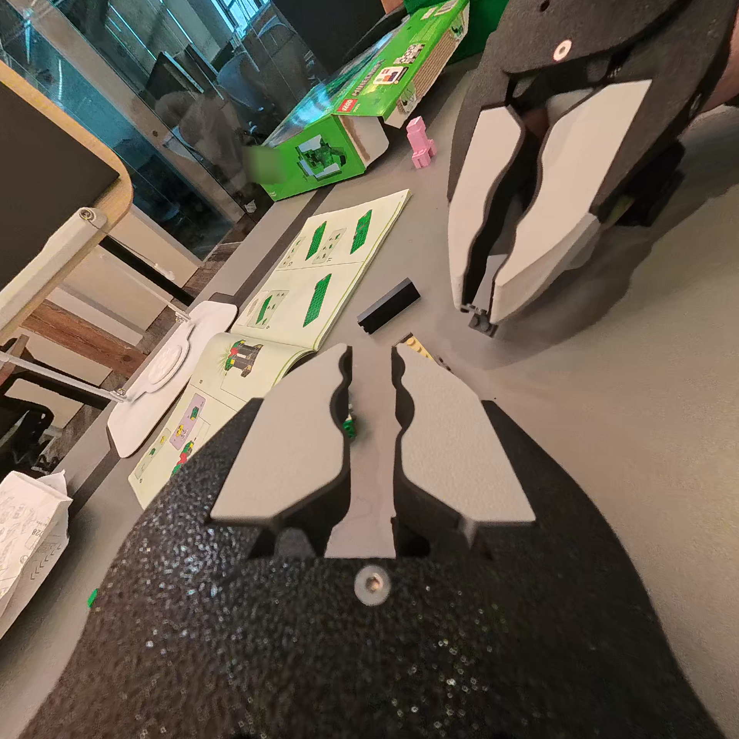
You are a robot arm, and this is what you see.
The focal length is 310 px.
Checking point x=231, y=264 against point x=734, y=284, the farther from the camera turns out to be point x=231, y=264.
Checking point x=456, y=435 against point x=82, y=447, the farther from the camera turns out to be point x=82, y=447.
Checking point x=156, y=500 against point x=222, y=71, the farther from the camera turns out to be point x=222, y=71.
